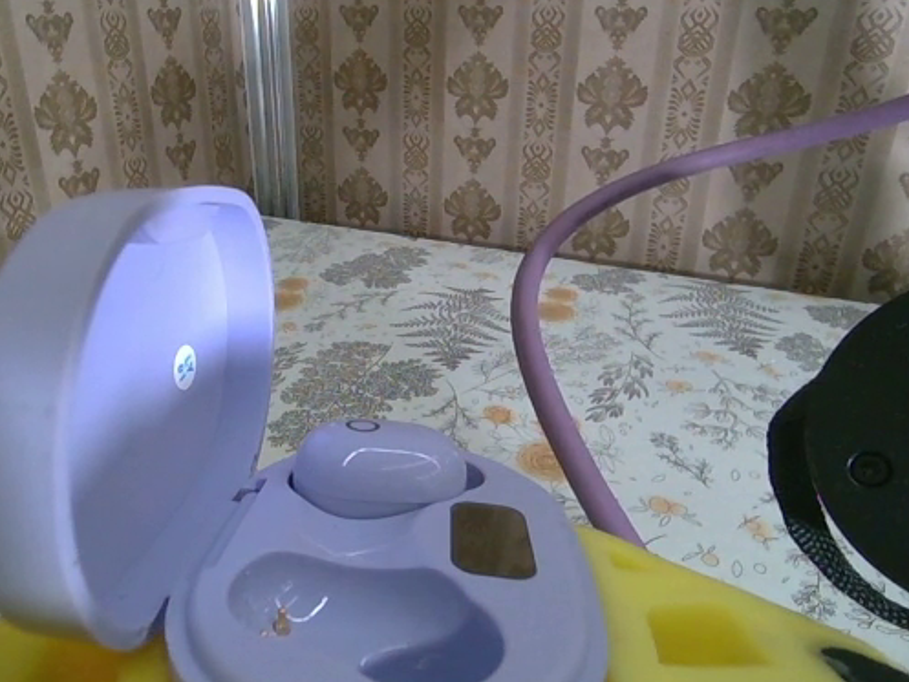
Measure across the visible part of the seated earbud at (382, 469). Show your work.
Actual size ~ 2.1 cm
Endpoints: (291, 469), (465, 469)
Apparent size = 465 - 291 = 174 px
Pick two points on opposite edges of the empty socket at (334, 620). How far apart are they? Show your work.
Actual size ~ 2.4 cm
Endpoints: (229, 608), (501, 639)
Apparent size = sqrt((501 - 229)**2 + (639 - 608)**2) = 274 px
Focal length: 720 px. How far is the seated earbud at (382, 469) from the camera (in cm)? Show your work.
Depth = focal length * actual size / apparent size = 720 * 2.1 / 174 = 8.7 cm
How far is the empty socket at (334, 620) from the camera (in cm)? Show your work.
Depth = focal length * actual size / apparent size = 720 * 2.4 / 274 = 6.3 cm
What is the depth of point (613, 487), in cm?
40.2
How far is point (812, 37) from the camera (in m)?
0.616
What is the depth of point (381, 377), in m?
0.518
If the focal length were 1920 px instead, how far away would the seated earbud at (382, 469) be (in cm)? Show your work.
Depth = focal length * actual size / apparent size = 1920 * 2.1 / 174 = 23.2 cm
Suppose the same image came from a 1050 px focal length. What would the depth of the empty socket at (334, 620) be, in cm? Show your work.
Depth = focal length * actual size / apparent size = 1050 * 2.4 / 274 = 9.2 cm
